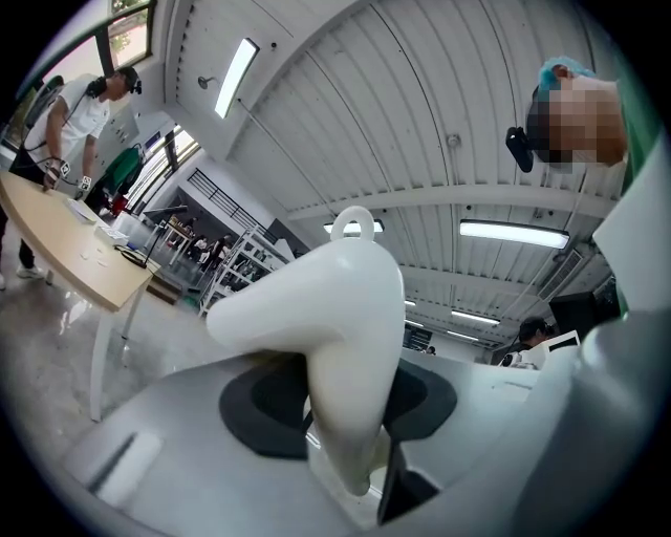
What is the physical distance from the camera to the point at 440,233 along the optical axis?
2.098 meters

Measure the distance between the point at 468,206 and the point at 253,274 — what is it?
3683 millimetres

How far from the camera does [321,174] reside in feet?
7.353

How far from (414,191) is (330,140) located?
1201 mm

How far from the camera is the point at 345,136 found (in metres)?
1.515

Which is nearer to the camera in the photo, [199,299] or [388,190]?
[388,190]

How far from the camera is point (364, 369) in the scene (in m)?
0.073

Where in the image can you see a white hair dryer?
(325,325)

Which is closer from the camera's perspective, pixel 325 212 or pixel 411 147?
pixel 411 147

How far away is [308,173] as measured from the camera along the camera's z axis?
7.663 ft

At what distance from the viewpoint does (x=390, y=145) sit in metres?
1.389

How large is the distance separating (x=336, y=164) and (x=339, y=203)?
0.699m

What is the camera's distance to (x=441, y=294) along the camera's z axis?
145.92 inches

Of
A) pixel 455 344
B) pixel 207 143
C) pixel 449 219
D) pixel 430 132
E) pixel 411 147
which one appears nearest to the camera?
pixel 430 132

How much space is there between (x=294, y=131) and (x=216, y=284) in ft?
8.971

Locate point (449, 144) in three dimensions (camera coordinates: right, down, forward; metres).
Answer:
(1.072, -1.126, 1.044)

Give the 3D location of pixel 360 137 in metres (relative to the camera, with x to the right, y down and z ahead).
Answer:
(0.299, -1.422, 1.459)

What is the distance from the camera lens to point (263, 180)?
9.853 ft
